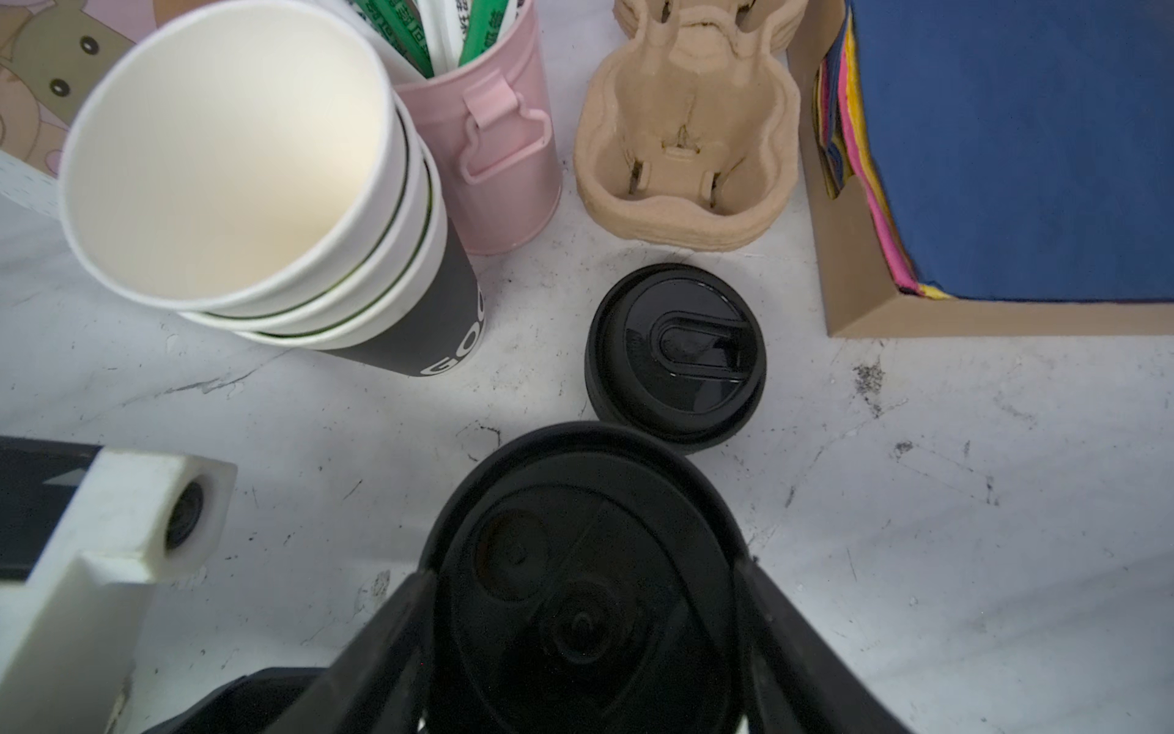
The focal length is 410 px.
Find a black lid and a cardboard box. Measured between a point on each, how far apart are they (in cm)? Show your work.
Black lid: pixel (674, 370), depth ≈ 18.6 cm
Cardboard box: pixel (870, 309), depth ≈ 19.5 cm
Offset across the image ≈ 9.9 cm
Depth offset = 19.5 - 18.6 = 0.9 cm
Total distance = √(offset across the image² + depth offset²) = √(9.9² + 0.9²) = 9.9 cm
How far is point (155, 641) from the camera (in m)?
0.210
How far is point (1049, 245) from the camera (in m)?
0.183
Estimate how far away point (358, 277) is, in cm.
11.2
